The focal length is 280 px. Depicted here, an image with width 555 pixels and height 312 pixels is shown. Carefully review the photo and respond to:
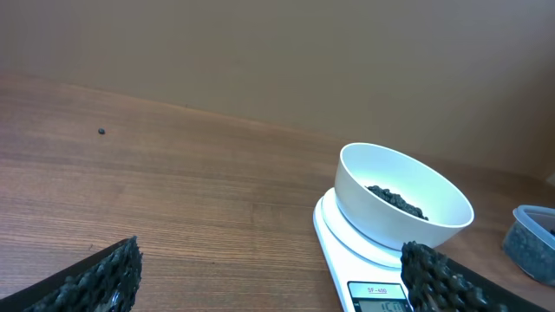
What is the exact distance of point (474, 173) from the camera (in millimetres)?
736

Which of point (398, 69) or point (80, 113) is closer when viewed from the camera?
point (80, 113)

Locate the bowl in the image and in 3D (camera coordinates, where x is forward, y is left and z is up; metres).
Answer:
[390,220], at (0.290, -0.116, -0.066)

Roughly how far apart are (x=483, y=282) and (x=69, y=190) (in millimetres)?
379

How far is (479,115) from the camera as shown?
0.703 m

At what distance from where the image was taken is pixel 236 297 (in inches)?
10.37

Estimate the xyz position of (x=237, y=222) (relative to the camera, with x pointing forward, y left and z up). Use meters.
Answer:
(0.347, 0.051, -0.081)

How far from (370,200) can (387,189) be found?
0.129 metres

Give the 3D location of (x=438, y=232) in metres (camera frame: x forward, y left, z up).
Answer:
(0.283, -0.162, -0.077)

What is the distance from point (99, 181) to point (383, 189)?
37.9cm

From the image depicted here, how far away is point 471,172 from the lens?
0.736 meters

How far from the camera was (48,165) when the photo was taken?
0.338 meters

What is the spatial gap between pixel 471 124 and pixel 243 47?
1.975 ft

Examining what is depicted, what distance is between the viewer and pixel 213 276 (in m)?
0.275

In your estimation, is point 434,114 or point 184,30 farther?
point 434,114

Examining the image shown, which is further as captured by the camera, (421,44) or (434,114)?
(434,114)

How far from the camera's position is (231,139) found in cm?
52.1

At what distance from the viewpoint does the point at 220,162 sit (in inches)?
17.71
